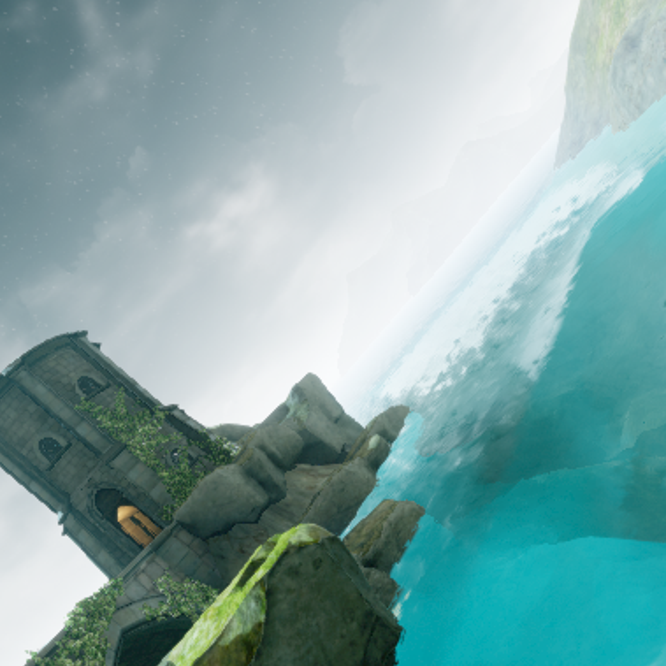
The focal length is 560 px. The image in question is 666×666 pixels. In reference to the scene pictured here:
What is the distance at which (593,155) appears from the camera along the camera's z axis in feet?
170

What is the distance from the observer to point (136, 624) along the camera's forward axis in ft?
53.5

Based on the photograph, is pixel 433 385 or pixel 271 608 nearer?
pixel 271 608

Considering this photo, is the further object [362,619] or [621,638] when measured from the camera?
[362,619]

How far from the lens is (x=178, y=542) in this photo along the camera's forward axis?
800 inches

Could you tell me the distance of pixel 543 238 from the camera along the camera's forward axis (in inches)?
2372

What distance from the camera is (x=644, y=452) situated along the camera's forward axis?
20071mm

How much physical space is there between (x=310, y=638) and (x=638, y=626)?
4.48 m

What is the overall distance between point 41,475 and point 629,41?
41.5 m

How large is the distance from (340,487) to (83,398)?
1212 cm

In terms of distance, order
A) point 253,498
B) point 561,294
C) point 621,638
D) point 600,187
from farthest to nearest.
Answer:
point 600,187
point 561,294
point 253,498
point 621,638

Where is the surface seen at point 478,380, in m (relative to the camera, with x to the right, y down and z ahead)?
(14.59, 4.88, 55.42)

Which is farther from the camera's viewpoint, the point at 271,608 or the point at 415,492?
the point at 415,492

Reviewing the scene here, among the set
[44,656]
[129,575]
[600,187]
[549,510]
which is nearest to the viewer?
[44,656]

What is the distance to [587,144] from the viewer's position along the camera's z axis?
175 feet

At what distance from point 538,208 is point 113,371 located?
54.0 meters

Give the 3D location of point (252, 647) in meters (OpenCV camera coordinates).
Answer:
(-1.11, 4.38, 7.70)

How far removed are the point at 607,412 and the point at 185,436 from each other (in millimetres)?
20428

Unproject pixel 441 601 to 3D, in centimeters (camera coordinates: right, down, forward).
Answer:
(235, 581, 1181)

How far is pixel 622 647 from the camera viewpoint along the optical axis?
7114 millimetres

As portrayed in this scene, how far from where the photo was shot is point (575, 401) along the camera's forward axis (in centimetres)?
2840

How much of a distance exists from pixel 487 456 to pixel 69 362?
20466mm

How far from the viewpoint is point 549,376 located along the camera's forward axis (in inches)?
1376
